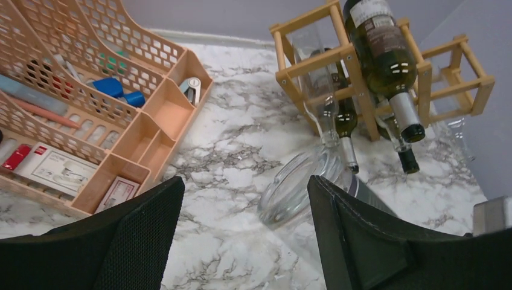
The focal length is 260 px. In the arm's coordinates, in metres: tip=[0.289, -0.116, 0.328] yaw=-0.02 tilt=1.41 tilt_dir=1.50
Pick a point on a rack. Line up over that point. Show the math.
Rack: pixel (127, 139)
Going straight down, the gripper lands at: (192, 257)
Gap right in the image ≈ -0.120 m
Gap up in the image ≈ 0.151 m
Image right, in the arm's axes = (cos(yaw), sin(yaw)) = (cos(-0.02), sin(-0.02)) = (1.000, -0.020)
Image up, in the arm's axes = (-sin(yaw), cos(yaw)) = (0.020, 1.000)
Move = gap right × image right + gap up × image up = -0.120 × (1.000, -0.020) + 0.151 × (0.020, 1.000) = (-0.117, 0.153) m
Target = tip + move = (0.289, -0.116) + (-0.117, 0.153) = (0.172, 0.037) m
Distance to move = √((-0.117)² + 0.153²) = 0.193 m
Lined up before moving (within 0.02 m)? 0.193 ≥ 0.02, so no
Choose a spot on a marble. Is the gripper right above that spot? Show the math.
Marble: pixel (249, 132)
Going straight down, the gripper lands at: (192, 257)
Gap right in the image ≈ 0.089 m
Gap up in the image ≈ 0.246 m
Image right, in the arm's axes = (cos(yaw), sin(yaw)) = (cos(-0.02), sin(-0.02)) = (1.000, -0.020)
Image up, in the arm's axes = (-sin(yaw), cos(yaw)) = (0.020, 1.000)
Move = gap right × image right + gap up × image up = 0.089 × (1.000, -0.020) + 0.246 × (0.020, 1.000) = (0.094, 0.244) m
Target = tip + move = (0.289, -0.116) + (0.094, 0.244) = (0.383, 0.128) m
Distance to move = √(0.094² + 0.244²) = 0.261 m
Lined up (within 0.02 m)? 0.261 ≥ 0.02, so no
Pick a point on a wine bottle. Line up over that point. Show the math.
Wine bottle: pixel (345, 120)
Going straight down, the gripper lands at: (192, 257)
Gap right in the image ≈ 0.254 m
Gap up in the image ≈ 0.242 m
Image right, in the arm's axes = (cos(yaw), sin(yaw)) = (cos(-0.02), sin(-0.02)) = (1.000, -0.020)
Image up, in the arm's axes = (-sin(yaw), cos(yaw)) = (0.020, 1.000)
Move = gap right × image right + gap up × image up = 0.254 × (1.000, -0.020) + 0.242 × (0.020, 1.000) = (0.259, 0.237) m
Target = tip + move = (0.289, -0.116) + (0.259, 0.237) = (0.548, 0.121) m
Distance to move = √(0.259² + 0.237²) = 0.351 m
Lined up before moving (within 0.02 m)? 0.351 ≥ 0.02, so no
